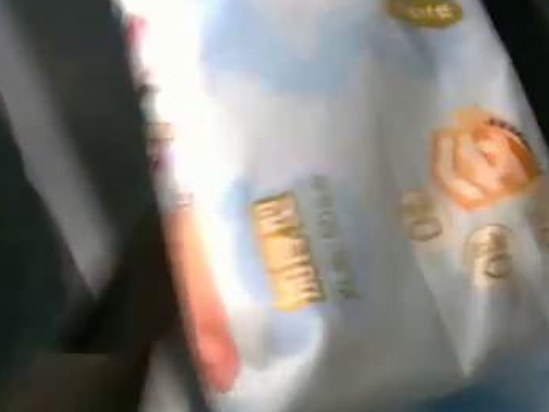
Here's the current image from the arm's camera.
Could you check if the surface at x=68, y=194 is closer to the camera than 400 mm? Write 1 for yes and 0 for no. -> 1
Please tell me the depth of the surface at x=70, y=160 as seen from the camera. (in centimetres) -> 19.4 cm.
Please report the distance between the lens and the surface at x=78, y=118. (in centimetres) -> The surface at x=78, y=118 sits about 19.9 cm away.
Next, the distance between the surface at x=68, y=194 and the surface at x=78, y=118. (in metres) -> Approximately 0.030 m.
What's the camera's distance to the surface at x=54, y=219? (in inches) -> Estimated at 7.4 in.
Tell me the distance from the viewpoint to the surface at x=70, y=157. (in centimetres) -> Estimated at 19.5 cm.
